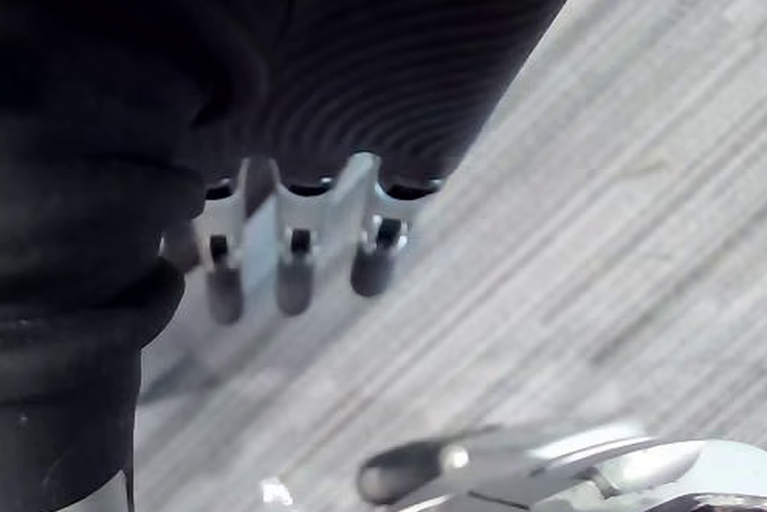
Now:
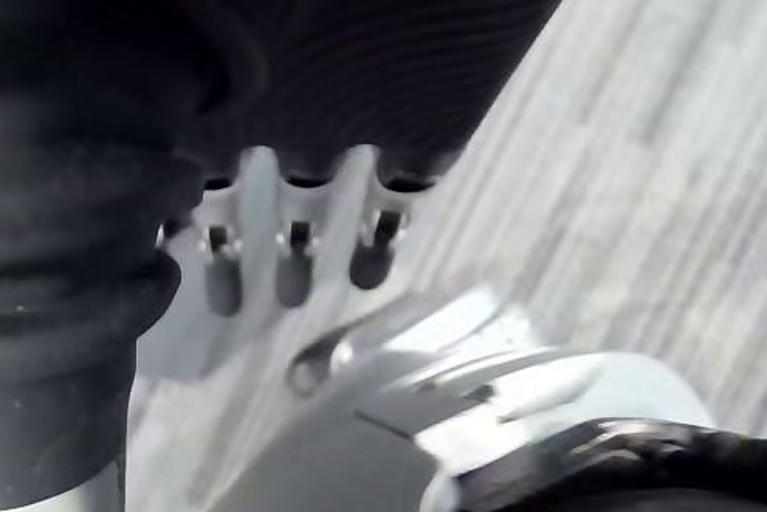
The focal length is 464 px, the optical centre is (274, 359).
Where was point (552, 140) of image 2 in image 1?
[476, 335]
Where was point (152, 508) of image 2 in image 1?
hidden
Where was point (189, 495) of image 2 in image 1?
hidden
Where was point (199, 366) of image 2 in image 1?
hidden
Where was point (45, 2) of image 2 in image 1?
on the gripper
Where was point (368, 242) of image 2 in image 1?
on the gripper
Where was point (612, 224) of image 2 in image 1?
[498, 425]
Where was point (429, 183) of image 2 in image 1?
on the gripper
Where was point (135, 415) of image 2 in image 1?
hidden
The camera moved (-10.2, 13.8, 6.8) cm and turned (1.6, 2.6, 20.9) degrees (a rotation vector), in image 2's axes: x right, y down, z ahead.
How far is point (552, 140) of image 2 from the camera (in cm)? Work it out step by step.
Match in image 1: (476, 335)
Lens distortion: small
Without the rotation = (476, 335) rotated by (-1.6, -2.6, -20.9) degrees = (432, 283)
Parallax in y = 283 − 140 = 143 px
Pixels from centre = 283 − 359 = -76 px
Depth = (focal length × move down − pixels from centre × move ahead) ÷ parallax = (464 × 13.8 − (-76) × 6.8) ÷ 143 = (6403.2 − (-516.8)) ÷ 143 = 6920 ÷ 143 = 48.4 cm
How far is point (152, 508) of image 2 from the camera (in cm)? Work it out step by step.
Match in image 1: hidden, so can't triangulate
Depth by eye ≈ 60.4 cm
